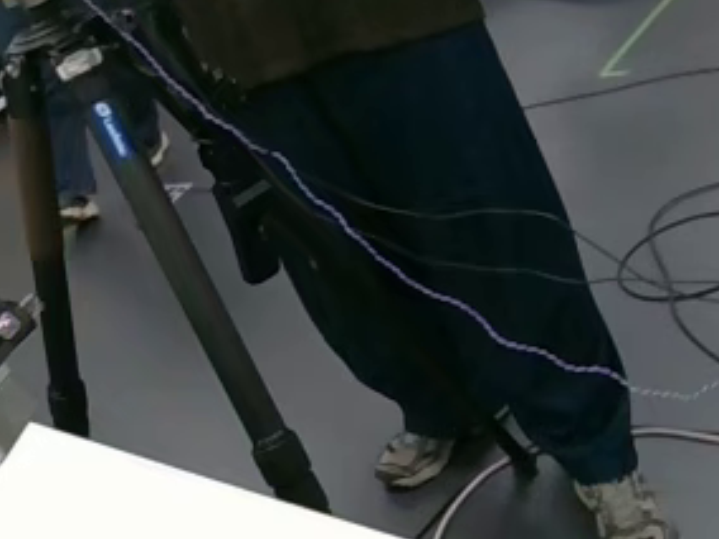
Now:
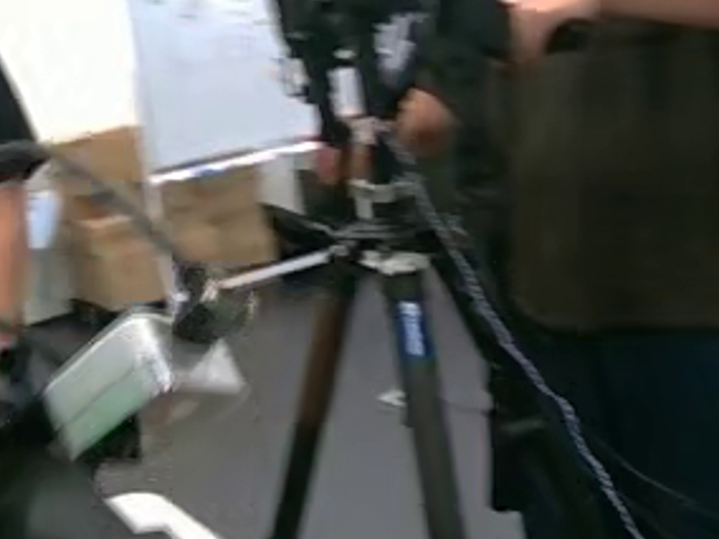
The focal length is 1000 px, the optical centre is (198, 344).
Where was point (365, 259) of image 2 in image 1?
[41, 70]
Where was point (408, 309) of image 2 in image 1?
[99, 110]
